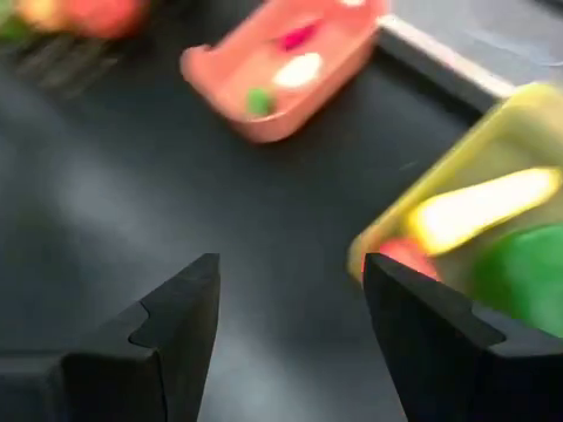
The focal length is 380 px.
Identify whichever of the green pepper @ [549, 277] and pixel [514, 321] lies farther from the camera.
the green pepper @ [549, 277]

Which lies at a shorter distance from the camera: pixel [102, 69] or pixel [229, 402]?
pixel [229, 402]

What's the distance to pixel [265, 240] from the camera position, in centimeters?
approximately 31.9 cm

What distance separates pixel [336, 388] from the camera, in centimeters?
approximately 28.2 cm

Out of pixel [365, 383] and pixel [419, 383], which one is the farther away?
pixel [365, 383]

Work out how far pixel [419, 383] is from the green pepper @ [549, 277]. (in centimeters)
approximately 19.2 cm

